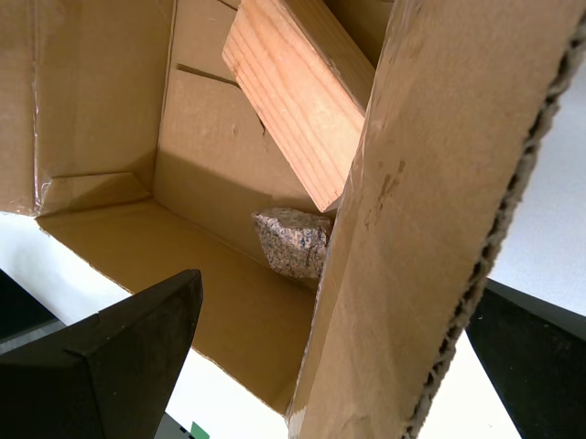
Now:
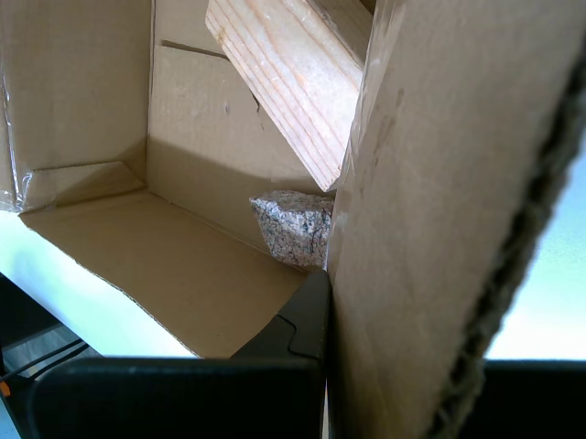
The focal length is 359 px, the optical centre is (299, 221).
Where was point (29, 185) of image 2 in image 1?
[48, 191]
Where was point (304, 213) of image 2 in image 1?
[302, 230]
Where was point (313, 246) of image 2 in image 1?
[309, 260]
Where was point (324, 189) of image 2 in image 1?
[321, 210]
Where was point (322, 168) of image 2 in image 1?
[321, 192]
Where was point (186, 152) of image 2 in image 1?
[193, 167]
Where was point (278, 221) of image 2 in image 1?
[278, 236]
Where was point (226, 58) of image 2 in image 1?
[237, 86]
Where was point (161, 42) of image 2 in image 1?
[177, 66]
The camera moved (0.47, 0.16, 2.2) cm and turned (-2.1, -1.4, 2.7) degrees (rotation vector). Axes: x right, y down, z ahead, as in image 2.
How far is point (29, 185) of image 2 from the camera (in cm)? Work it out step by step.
Same point in image 1: (48, 191)
Lens distortion: small
Without the rotation = (48, 191) rotated by (2.1, 1.4, -2.7) degrees = (59, 190)
Parallax in x = 59 - 29 = 30 px
Pixels from centre = 59 - 299 = -240 px
Depth = (focal length * move right - pixels from centre * move ahead) / parallax = (359 * 0.47 - (-240) * 2.2) / 30 = (168.73 - (-528)) / 30 = 696.73 / 30 = 23.2 cm
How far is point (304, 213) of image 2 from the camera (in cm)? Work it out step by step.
Same point in image 1: (302, 230)
Lens distortion: small
Without the rotation = (302, 230) rotated by (2.1, 1.4, -2.7) degrees = (311, 216)
Parallax in x = 311 - 304 = 7 px, too small to triangulate
Depth by eye ~ 20.9 cm
